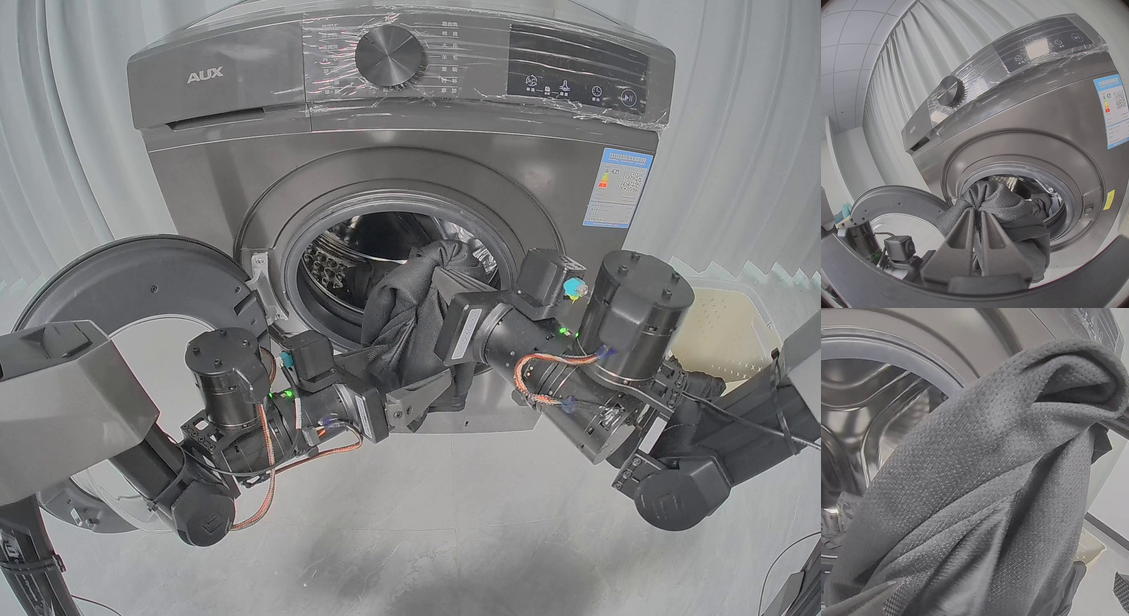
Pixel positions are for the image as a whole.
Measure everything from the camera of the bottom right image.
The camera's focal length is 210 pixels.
the surface at (1111,614) vs the surface at (903,328), which is further away
the surface at (1111,614)

i need the depth for the surface at (1029,362)
Use metres.
about 0.061 m

What depth does the camera see the surface at (1122,536) at? Use metres.
about 1.975 m

How far is the surface at (1111,614) away from the surface at (1029,362)? Use metres.
about 1.305 m

Would you say the surface at (1092,426) sits under 0.065 m away from the camera? True or false?
false

How far off is the surface at (908,417) from whoever took this picture? Use metres.
about 0.485 m

